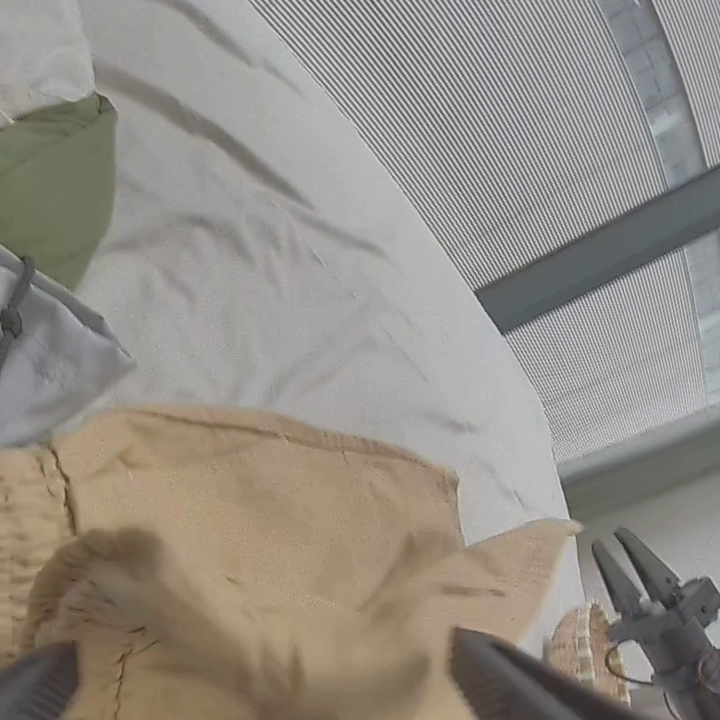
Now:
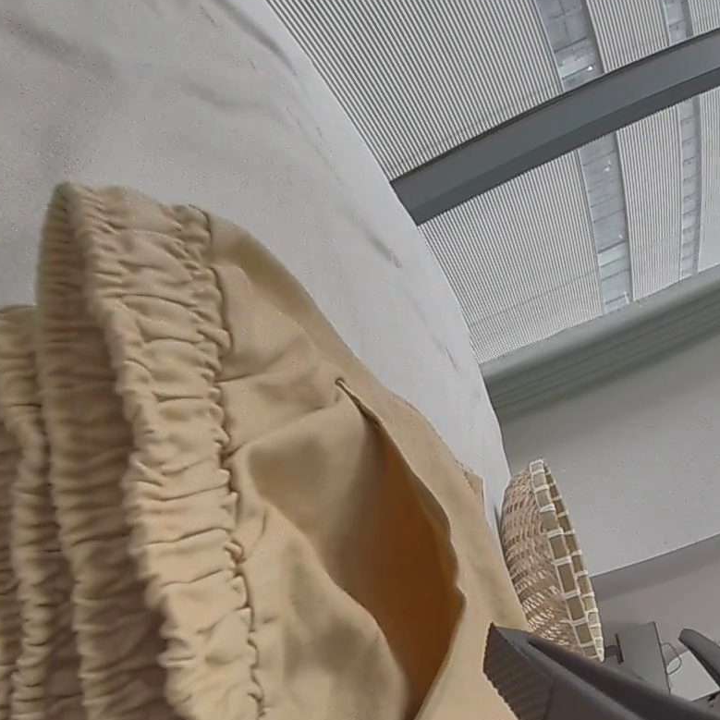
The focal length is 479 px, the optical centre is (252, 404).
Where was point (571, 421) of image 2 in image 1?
[667, 511]
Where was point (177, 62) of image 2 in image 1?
[301, 342]
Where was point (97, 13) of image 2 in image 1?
[244, 335]
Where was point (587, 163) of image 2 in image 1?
[686, 260]
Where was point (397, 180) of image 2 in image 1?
[503, 284]
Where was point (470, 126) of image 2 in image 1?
[571, 225]
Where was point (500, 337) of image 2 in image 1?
[598, 427]
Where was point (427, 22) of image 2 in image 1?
[527, 130]
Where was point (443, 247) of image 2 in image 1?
[542, 342]
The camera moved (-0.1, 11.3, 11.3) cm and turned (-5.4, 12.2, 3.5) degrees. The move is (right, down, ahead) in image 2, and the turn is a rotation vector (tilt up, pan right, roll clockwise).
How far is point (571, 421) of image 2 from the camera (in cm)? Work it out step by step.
Same point in image 1: (667, 511)
Lens distortion: too large to triangulate
Estimated depth ≈ 175.7 cm
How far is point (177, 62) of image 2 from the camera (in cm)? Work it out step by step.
Same point in image 1: (301, 342)
Lens distortion: too large to triangulate
Estimated depth ≈ 23.0 cm
